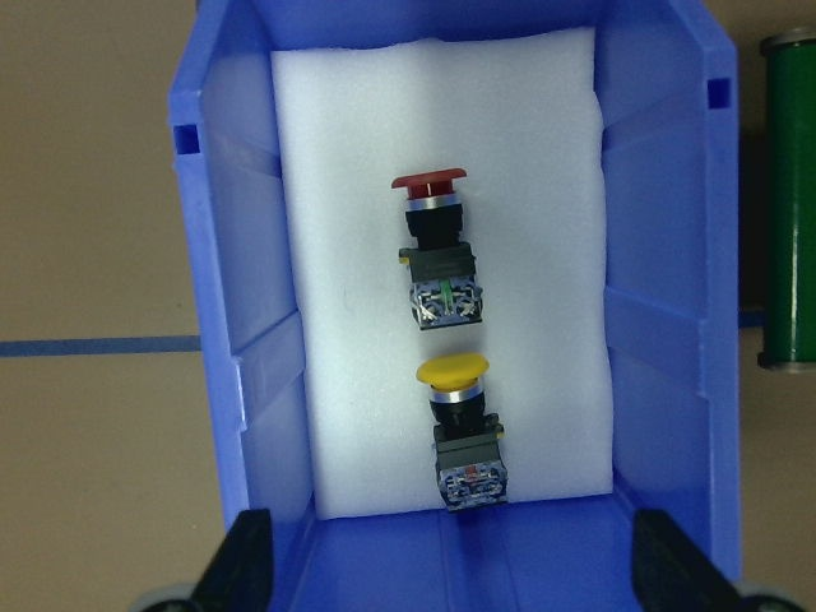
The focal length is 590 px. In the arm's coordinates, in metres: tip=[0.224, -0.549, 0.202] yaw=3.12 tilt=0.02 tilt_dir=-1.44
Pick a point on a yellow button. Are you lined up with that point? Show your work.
Yellow button: pixel (451, 372)
Going straight down, the gripper lands at: (438, 393)
Offset right in the picture: about 0.008 m
Offset up in the picture: about 0.011 m
Picture right, in the arm's axes = (cos(yaw), sin(yaw)) = (cos(3.12), sin(3.12)) = (-1.000, 0.022)
Picture up, in the arm's axes = (-sin(yaw), cos(yaw)) = (-0.022, -1.000)
Move = offset right * picture right + offset up * picture up = 0.008 * (-1.000, 0.022) + 0.011 * (-0.022, -1.000) = (-0.008, -0.011) m
Goal = tip + move = (0.224, -0.549) + (-0.008, -0.011) = (0.216, -0.560) m
Distance to move = sqrt((-0.008)^2 + (-0.011)^2) = 0.014 m
Lined up (within 0.02 m)? 0.014 < 0.02, so yes
